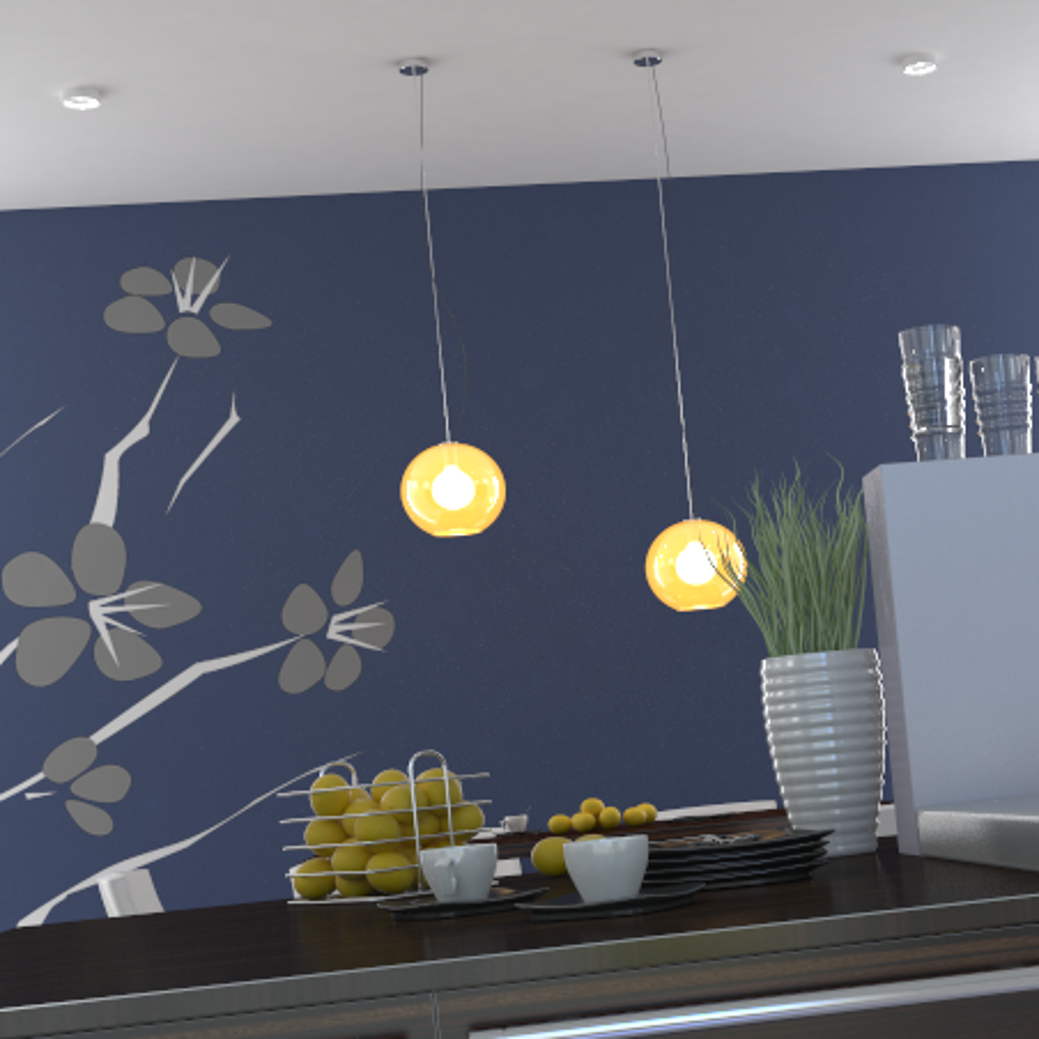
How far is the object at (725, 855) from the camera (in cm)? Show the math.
Edge pixels: (647, 861), (824, 849)
Physical size ≈ 18.6 cm
Size in the image = √((824 − 647)² + (861 − 849)²) = 177 px
Focal length ≈ 2040 px
Distance = focal length × physical size ÷ size in the image = 2040 × 18.6 ÷ 177 = 214.4 cm
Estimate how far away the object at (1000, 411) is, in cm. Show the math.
Edge pixels: (999, 353), (999, 456)
Physical size ≈ 12.0 cm
Size in the image = 456 − 353 = 103 px
Distance = focal length × physical size ÷ size in the image = 2040 × 12.0 ÷ 103 = 237.7 cm
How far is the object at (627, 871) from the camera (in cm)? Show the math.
Edge pixels: (520, 908), (694, 894)
Physical size ≈ 16.0 cm
Size in the image = √((694 − 520)² + (908 − 894)²) = 175 px
Distance = focal length × physical size ÷ size in the image = 2040 × 16.0 ÷ 175 = 186.5 cm
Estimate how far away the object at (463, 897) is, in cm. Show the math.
Edge pixels: (387, 910), (542, 884)
Physical size ≈ 16.1 cm
Size in the image = √((542 − 387)² + (910 − 884)²) = 157 px
Distance = focal length × physical size ÷ size in the image = 2040 × 16.1 ÷ 157 = 209.2 cm
